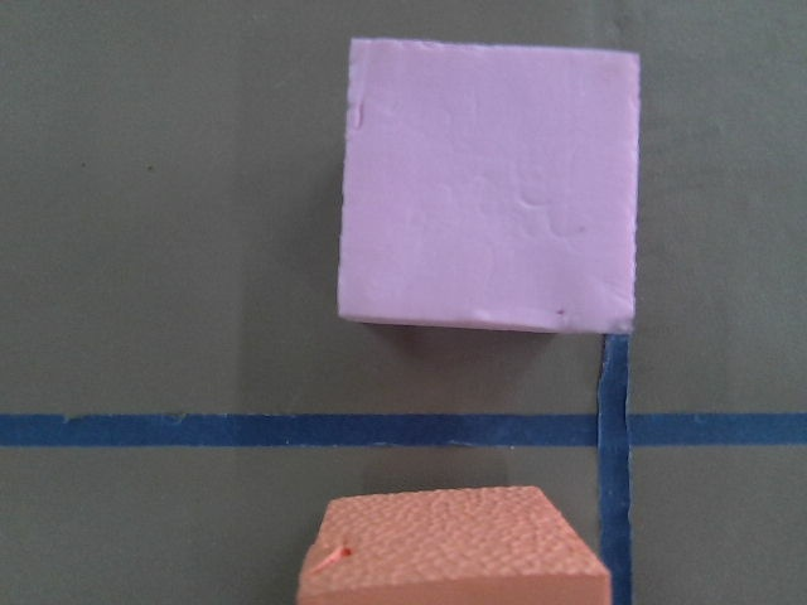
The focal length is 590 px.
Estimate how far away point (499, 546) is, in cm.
12.3
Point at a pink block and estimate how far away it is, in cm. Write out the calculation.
Position in the image: (489, 199)
Opposite edges: (343, 179), (636, 194)
Span in the image = sqrt((636 - 343)^2 + (194 - 179)^2) = 293 px
Real span: about 6.2 cm
Distance = focal length * real span / span in the image = 590 * 6.2 / 293 = 12.5 cm
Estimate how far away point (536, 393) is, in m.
0.18
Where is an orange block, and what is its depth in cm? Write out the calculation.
Position in the image: (455, 546)
Opposite edges: (313, 545), (586, 545)
Span in the image = 586 - 313 = 273 px
Real span: about 5.8 cm
Distance = focal length * real span / span in the image = 590 * 5.8 / 273 = 12.5 cm
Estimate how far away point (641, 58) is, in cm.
18.6
